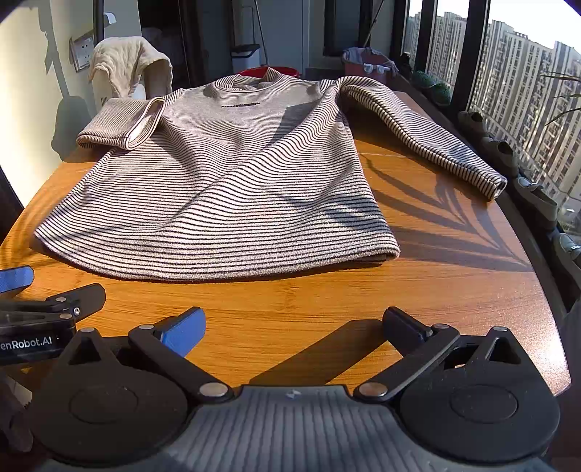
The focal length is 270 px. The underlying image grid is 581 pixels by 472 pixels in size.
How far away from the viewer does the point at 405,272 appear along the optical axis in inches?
7.00

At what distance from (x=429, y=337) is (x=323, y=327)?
0.074 meters

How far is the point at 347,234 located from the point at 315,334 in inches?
2.83

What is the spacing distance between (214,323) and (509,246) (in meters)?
0.254

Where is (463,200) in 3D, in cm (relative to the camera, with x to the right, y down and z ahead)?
(17.0, -4.6, 23.1)

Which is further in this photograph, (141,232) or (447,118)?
(447,118)

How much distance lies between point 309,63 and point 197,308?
108.61 inches

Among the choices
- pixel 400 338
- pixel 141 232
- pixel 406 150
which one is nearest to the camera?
pixel 400 338

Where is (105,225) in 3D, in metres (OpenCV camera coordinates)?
(-0.166, -0.018, 0.197)

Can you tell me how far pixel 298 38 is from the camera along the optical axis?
1.963m

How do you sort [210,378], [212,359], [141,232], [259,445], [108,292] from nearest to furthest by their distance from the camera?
[259,445] < [210,378] < [212,359] < [108,292] < [141,232]

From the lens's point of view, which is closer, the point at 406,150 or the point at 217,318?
the point at 217,318

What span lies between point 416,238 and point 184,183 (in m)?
0.208

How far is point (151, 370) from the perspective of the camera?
67mm

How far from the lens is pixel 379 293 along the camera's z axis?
168mm

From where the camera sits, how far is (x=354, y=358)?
140mm

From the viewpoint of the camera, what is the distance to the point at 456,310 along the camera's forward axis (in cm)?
15.7

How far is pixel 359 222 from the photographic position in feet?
0.624

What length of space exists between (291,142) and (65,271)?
0.792ft

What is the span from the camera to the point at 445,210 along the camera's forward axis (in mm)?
220

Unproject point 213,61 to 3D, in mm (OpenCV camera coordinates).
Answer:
(-666, -1539, 1811)

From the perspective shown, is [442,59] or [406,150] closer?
[406,150]

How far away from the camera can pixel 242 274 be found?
172mm
